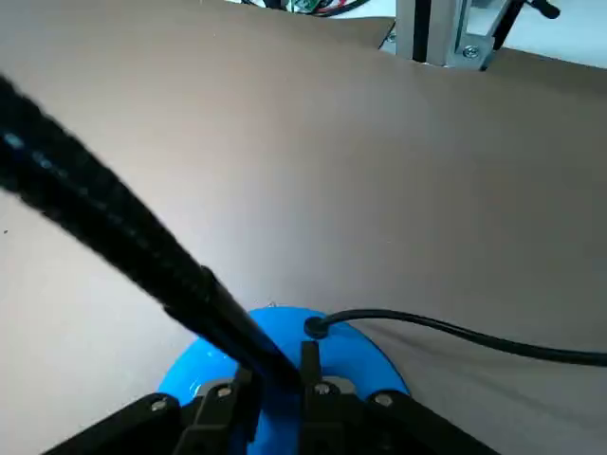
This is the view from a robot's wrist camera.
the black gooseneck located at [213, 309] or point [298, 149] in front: the black gooseneck located at [213, 309]
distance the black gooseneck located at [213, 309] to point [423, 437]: 6 centimeters
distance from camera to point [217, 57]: 34 centimeters
